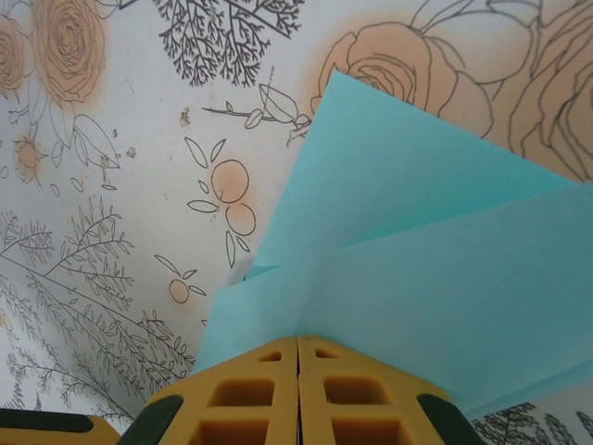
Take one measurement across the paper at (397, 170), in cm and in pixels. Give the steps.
Real span ≈ 2.8 cm
Endpoints: (376, 90), (413, 226)
Span in pixels = √((413 - 376)² + (226 - 90)²) = 141 px
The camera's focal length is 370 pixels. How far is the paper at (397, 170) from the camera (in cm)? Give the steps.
Depth = focal length · real span / span in pixels = 370 · 2.8 / 141 = 7.3 cm
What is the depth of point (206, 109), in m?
0.09
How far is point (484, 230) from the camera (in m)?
0.07
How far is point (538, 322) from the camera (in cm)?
6.3
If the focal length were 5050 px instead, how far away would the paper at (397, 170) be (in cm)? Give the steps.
Depth = focal length · real span / span in pixels = 5050 · 2.8 / 141 = 100.3 cm
